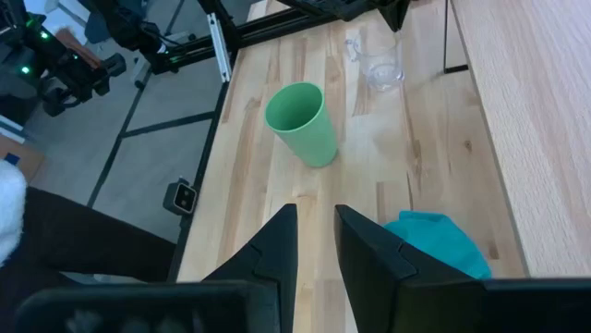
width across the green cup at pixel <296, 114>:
0.073 metres
